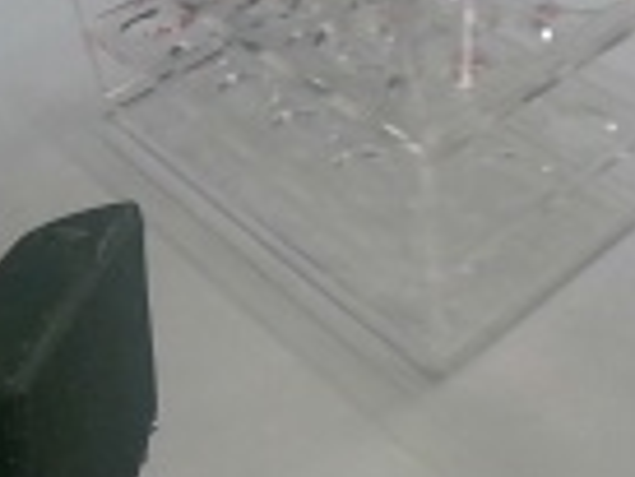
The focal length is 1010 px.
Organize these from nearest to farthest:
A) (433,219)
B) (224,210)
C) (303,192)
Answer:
(433,219), (303,192), (224,210)

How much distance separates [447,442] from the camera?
0.227m

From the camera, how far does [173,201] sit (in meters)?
0.296

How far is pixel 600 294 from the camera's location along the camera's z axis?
0.829 ft

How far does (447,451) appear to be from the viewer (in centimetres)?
22.6

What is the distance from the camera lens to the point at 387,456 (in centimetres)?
22.6

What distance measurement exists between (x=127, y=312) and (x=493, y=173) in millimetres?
159

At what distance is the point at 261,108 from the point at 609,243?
0.097m

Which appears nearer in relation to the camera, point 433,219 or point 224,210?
point 433,219

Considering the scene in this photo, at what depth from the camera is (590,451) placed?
221 mm

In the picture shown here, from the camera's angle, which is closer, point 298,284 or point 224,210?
point 298,284

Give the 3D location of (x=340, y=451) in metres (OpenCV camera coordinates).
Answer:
(0.006, 0.049, 0.229)

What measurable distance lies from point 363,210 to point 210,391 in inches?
2.28

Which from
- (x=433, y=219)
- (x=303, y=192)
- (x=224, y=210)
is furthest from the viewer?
(x=224, y=210)

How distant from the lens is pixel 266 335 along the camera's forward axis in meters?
0.256

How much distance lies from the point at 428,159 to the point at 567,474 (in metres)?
0.079

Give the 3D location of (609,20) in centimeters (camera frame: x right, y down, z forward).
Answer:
(6.2, -4.6, 21.3)

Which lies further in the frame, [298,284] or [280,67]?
[298,284]

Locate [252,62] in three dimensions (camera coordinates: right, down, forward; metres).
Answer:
(-0.016, -0.043, 0.252)

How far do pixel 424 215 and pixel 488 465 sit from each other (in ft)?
0.192

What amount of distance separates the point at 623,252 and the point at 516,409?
59 millimetres

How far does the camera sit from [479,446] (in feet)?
0.739

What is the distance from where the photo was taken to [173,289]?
271 mm
